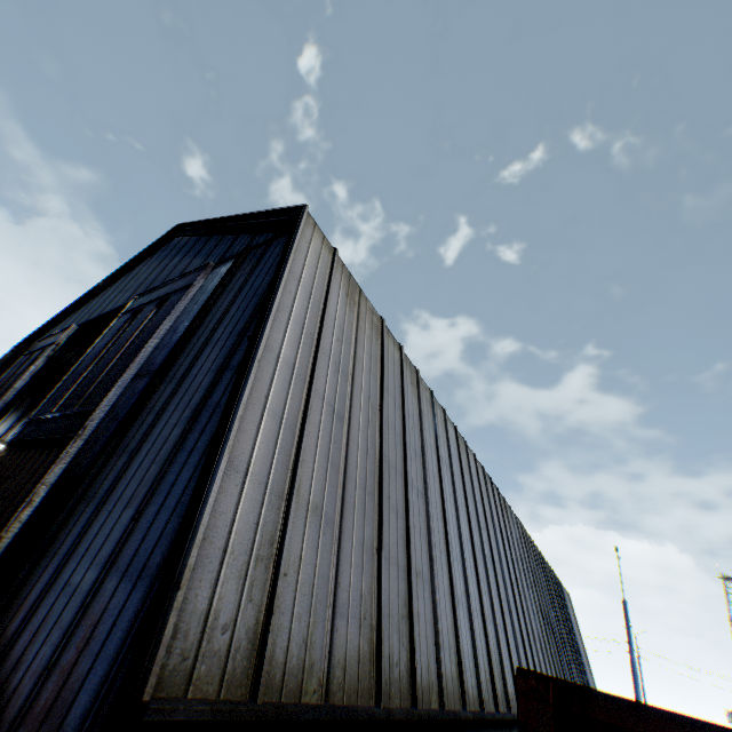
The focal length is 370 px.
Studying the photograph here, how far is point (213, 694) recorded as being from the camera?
3756 mm

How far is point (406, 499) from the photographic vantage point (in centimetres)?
945

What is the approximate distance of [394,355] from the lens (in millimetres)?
12398

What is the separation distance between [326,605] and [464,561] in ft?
25.4

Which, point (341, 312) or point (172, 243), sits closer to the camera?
point (341, 312)

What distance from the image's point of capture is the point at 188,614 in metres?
3.78

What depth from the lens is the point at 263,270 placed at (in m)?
9.29

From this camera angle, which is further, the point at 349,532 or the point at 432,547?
the point at 432,547

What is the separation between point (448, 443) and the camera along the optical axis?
1481cm

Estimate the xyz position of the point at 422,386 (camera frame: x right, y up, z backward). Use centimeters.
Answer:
(222, -78, -1433)

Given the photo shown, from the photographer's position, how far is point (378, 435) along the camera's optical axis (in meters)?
9.26

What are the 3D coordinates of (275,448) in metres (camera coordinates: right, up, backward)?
(-1.42, -1.30, -5.73)

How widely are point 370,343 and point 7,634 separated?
8.86m

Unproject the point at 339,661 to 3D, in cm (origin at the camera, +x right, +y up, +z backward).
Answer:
(-40, -445, -551)

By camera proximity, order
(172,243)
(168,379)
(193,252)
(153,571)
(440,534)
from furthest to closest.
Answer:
1. (172,243)
2. (193,252)
3. (440,534)
4. (168,379)
5. (153,571)

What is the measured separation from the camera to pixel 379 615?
6707 mm

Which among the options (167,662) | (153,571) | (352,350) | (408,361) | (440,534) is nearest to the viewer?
(167,662)

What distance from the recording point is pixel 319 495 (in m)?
6.36

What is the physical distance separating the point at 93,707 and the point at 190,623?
1.32m

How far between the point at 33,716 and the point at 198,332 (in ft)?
22.2

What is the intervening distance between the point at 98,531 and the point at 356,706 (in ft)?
15.5

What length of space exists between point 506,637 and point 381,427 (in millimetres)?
10595

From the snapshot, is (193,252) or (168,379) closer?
(168,379)
